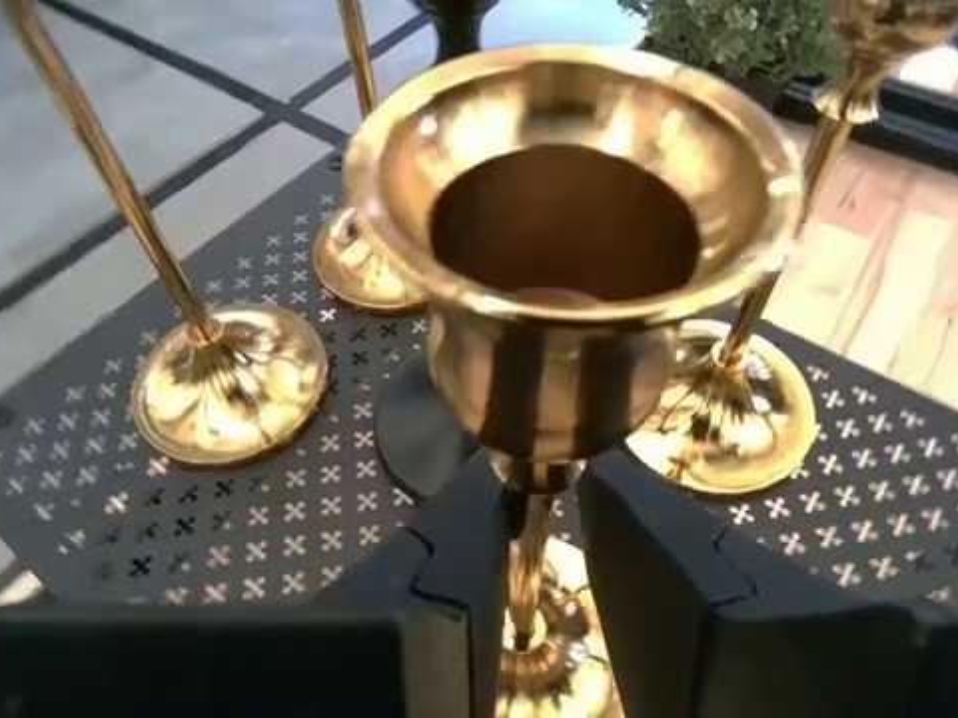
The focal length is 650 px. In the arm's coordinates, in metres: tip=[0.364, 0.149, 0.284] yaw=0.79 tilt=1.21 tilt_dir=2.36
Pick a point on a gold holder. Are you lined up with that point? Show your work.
Gold holder: at (567, 220)
Spot straight below the gripper: (531, 685)
Gap right in the image ~ 0.000 m
Gap up in the image ~ 0.010 m
Image right, in the arm's axes = (cos(yaw), sin(yaw)) = (cos(0.79), sin(0.79)) = (0.704, 0.710)
Image up, in the arm's axes = (-sin(yaw), cos(yaw)) = (-0.710, 0.704)
Move = gap right * image right + gap up * image up = 0.000 * (0.704, 0.710) + 0.010 * (-0.710, 0.704) = (-0.007, 0.007) m
Target = tip + move = (0.364, 0.149) + (-0.007, 0.007) = (0.357, 0.156) m
Distance to move = sqrt((-0.007)**2 + 0.007**2) = 0.010 m
Lined up (within 0.02 m)? 0.010 < 0.02, so yes
